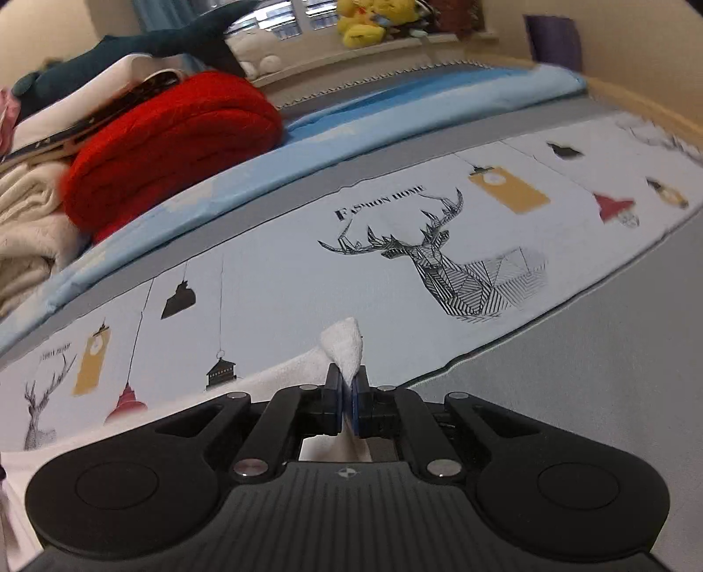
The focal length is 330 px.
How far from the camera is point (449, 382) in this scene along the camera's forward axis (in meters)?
0.220

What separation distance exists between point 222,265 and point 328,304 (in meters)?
0.189

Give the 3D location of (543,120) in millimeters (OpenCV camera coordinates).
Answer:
(382, -342, 495)

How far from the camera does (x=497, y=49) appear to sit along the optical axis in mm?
976

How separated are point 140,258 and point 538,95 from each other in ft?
2.969

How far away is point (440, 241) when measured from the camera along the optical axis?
32.8cm

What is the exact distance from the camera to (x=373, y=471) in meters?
0.056

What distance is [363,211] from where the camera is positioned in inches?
15.94

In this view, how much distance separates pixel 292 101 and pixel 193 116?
598mm

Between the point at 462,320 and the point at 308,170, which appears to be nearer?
the point at 462,320

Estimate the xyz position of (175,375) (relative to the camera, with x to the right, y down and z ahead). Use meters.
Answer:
(-0.177, 0.082, 0.296)

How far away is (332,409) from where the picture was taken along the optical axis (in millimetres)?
94

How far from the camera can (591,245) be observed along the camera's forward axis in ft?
0.869

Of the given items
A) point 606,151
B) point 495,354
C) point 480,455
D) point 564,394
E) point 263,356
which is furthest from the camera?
point 606,151

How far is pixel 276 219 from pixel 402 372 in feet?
1.020

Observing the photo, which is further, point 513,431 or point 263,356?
point 263,356

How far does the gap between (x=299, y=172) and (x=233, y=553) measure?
0.559m

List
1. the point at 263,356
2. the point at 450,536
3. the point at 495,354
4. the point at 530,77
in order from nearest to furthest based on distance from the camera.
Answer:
the point at 450,536, the point at 495,354, the point at 263,356, the point at 530,77

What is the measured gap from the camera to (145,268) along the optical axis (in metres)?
0.488

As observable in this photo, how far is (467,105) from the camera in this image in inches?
21.67

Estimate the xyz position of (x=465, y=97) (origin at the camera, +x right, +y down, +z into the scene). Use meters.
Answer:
(0.248, -0.417, 0.572)

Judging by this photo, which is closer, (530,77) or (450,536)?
(450,536)

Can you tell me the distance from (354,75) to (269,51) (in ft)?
1.084
